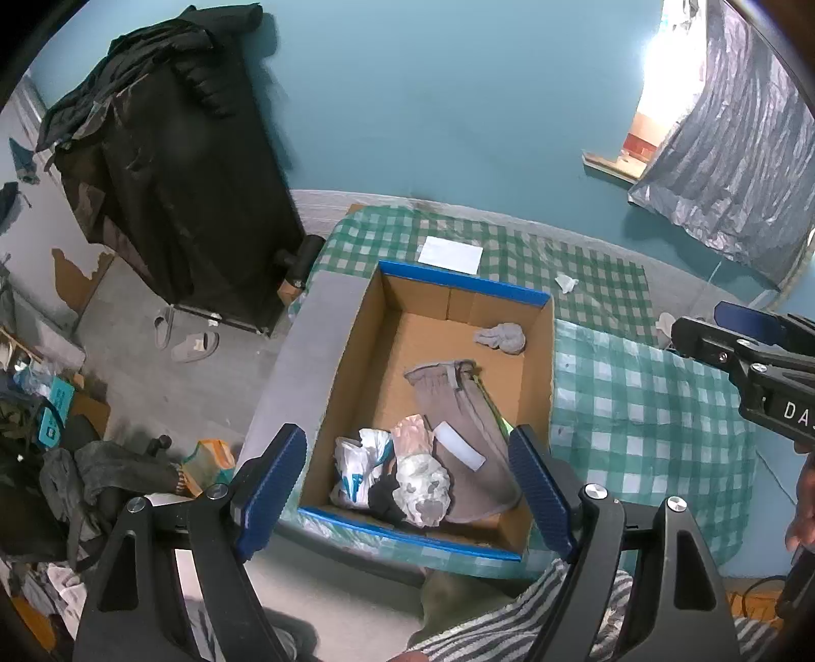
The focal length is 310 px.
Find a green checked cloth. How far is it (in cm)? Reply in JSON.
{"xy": [649, 423], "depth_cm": 37.8}
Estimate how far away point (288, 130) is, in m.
0.82
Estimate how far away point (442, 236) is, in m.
1.00
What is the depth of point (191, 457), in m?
0.82
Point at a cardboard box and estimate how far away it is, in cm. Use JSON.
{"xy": [417, 313], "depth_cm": 47.1}
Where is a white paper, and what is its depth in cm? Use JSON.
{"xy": [445, 253], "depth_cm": 97.0}
